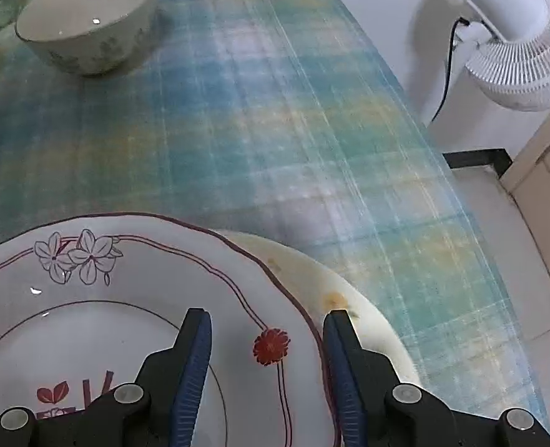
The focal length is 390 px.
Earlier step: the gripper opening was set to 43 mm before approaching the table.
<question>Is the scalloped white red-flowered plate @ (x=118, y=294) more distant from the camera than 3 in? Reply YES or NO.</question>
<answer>YES</answer>
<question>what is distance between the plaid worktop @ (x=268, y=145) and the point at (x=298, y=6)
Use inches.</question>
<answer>8.2 in</answer>
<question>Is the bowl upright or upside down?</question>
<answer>Upright</answer>
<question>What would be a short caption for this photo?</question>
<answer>Gripper over dishes on a plaid table</answer>
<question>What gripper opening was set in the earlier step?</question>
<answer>43 mm</answer>
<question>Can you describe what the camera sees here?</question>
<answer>Two dark gripper fingers are over a white plate with dark red trim and flowers, which overlaps a cream plate on a blue, green and yellow plaid surface. A pale bowl sits near the top left. A white fan is in the background at the top right.</answer>
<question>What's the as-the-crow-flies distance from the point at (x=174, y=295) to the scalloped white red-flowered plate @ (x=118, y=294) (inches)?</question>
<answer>1.1 in</answer>
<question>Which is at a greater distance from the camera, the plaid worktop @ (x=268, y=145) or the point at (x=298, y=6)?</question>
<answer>the point at (x=298, y=6)</answer>
